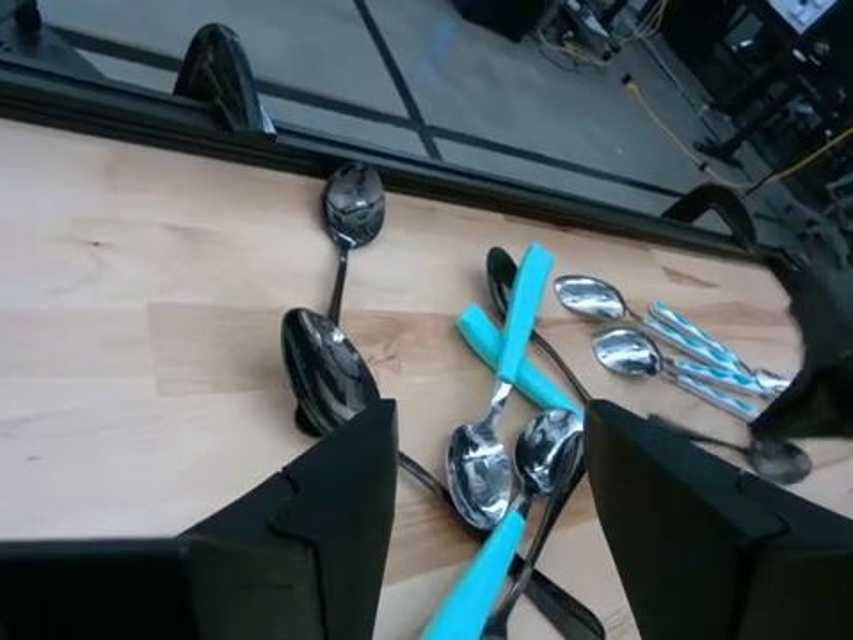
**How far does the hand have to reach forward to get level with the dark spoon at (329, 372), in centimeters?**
11.7 cm more.

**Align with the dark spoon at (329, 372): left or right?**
For the dark spoon at (329, 372), it's left.

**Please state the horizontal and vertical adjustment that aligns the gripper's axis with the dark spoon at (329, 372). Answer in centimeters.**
Move the gripper 5.5 cm to the left and 4.2 cm down.

